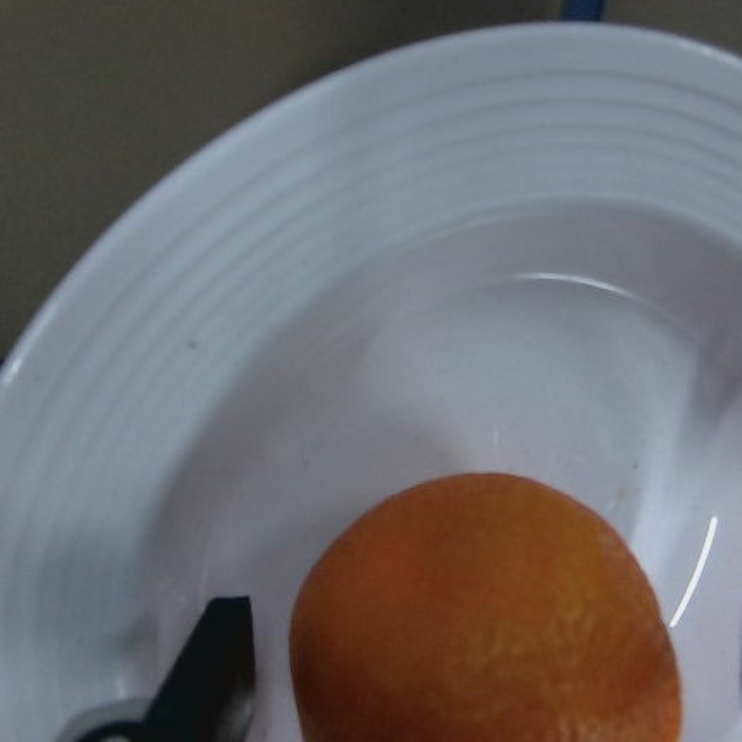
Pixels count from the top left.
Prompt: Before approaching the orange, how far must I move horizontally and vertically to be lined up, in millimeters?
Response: 3 mm left; 7 mm up

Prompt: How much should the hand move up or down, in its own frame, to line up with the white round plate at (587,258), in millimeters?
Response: 71 mm up

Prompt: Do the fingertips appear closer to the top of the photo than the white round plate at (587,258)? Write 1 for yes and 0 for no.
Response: 0

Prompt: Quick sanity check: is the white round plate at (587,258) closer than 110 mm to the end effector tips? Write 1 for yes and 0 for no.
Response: 1

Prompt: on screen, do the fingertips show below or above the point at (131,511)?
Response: below

